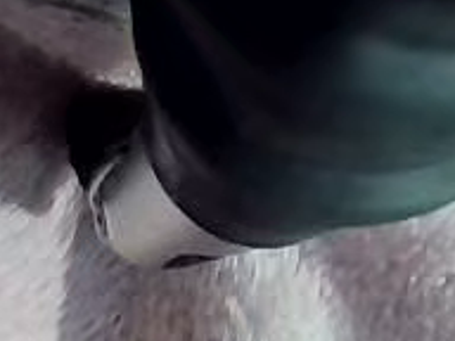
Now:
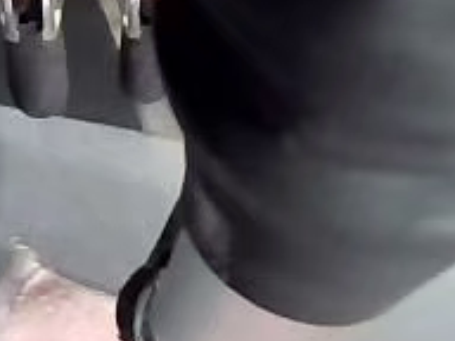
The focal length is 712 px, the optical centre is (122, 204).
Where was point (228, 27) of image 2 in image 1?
on the gripper
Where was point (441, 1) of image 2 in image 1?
moved
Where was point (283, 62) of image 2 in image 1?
on the gripper
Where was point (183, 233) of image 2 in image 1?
on the gripper
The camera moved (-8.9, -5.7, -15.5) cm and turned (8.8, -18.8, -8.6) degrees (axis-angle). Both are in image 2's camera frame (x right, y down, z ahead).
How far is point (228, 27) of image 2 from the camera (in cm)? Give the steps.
Same point in image 1: it moves with the camera, so can't triangulate
Depth ≈ 6.3 cm
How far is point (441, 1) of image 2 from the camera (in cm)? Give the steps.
Same point in image 1: it moved, so can't triangulate
Depth ≈ 5.1 cm
